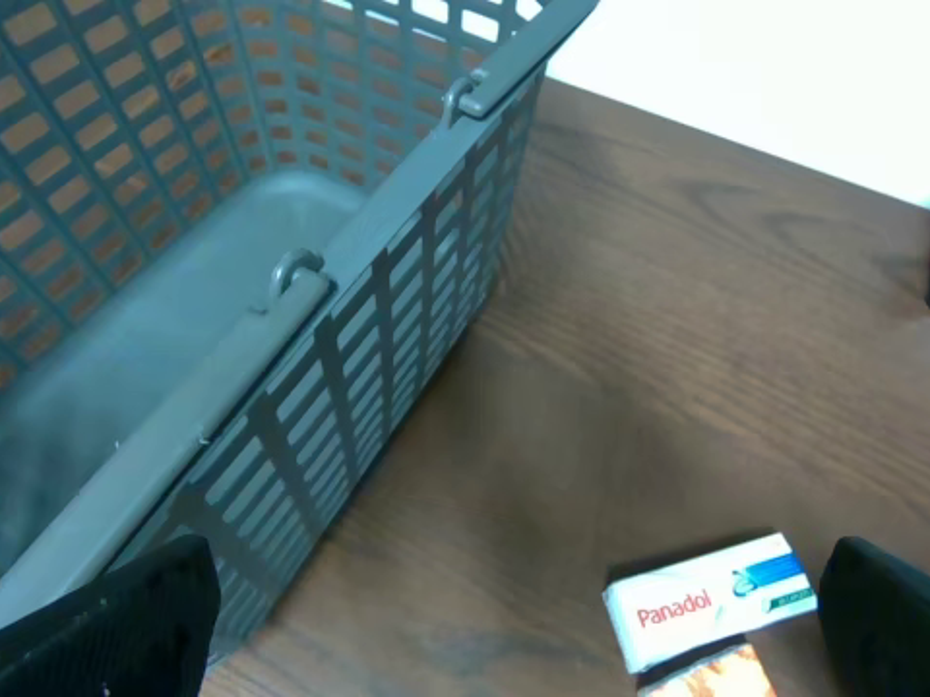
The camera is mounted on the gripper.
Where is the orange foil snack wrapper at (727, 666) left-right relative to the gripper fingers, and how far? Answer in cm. right: 12
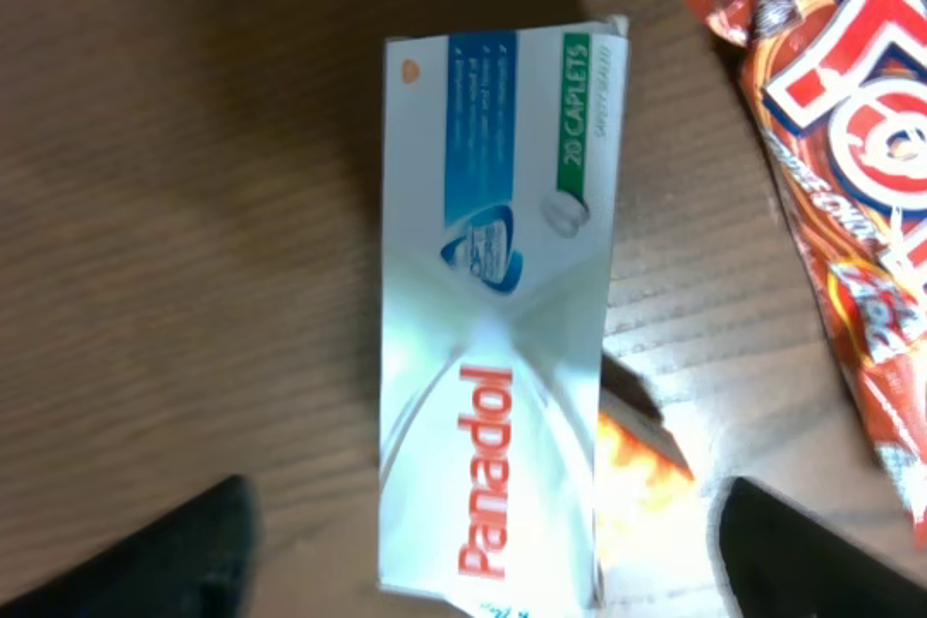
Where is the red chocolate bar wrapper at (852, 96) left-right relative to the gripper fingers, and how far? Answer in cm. right: 8
